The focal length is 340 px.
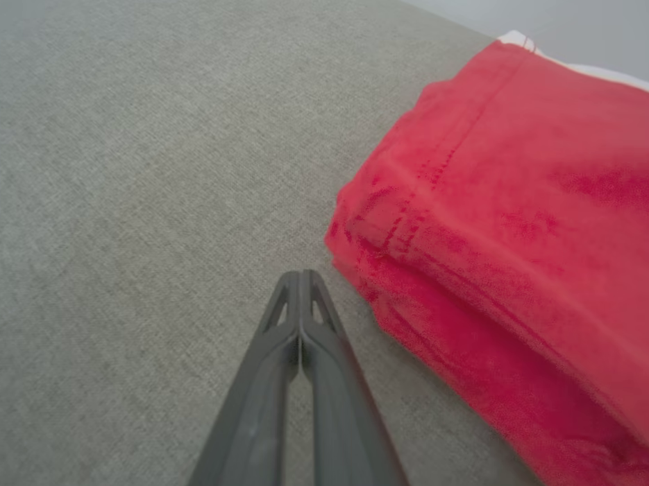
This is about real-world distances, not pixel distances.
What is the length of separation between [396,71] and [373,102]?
0.03 metres

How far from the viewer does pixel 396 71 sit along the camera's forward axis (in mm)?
198

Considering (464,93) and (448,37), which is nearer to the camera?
(464,93)

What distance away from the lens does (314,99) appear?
7.10 inches

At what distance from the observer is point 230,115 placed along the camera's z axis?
17.3cm

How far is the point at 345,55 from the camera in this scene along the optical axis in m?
0.21

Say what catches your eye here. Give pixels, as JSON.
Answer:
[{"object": "garment", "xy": [561, 239]}]

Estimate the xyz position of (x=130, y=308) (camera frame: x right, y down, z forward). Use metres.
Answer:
(-0.071, 0.024, 0.120)

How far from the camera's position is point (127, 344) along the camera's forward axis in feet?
0.37

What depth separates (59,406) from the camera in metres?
0.10

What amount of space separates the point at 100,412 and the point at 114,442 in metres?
0.01

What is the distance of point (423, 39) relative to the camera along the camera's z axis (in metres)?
0.22

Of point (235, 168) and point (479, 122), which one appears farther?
point (235, 168)

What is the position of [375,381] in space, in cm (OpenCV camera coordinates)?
(1.6, 4.4, 10.5)

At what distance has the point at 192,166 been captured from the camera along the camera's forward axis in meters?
0.15

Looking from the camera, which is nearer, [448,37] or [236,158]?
[236,158]

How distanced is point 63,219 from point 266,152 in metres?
0.09
